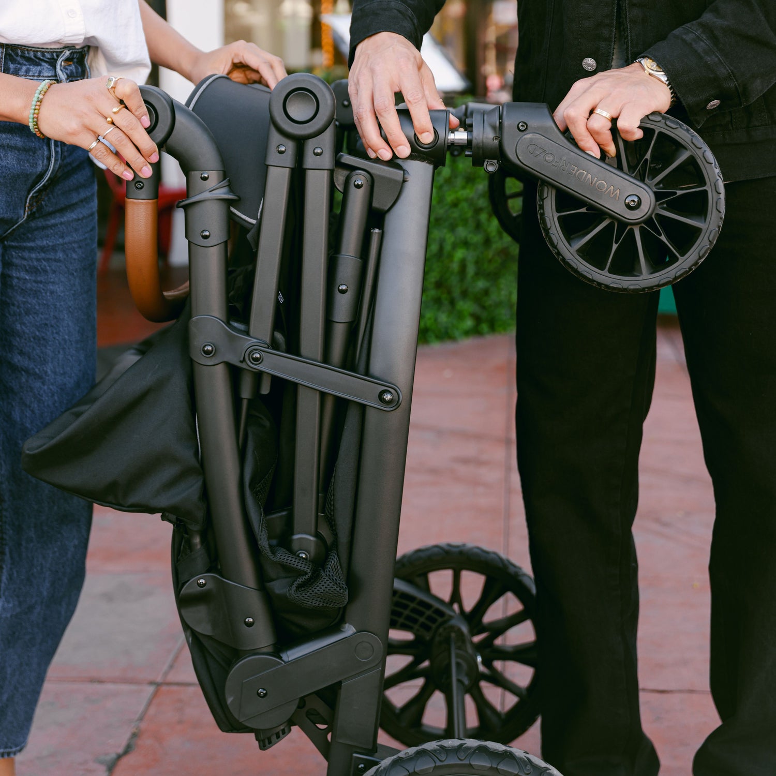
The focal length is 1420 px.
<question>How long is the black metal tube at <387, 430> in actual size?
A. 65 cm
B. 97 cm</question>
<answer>A. 65 cm</answer>
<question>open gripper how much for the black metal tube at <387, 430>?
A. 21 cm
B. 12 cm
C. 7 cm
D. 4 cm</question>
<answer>D. 4 cm</answer>
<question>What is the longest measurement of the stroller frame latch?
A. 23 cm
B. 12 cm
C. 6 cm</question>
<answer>A. 23 cm</answer>
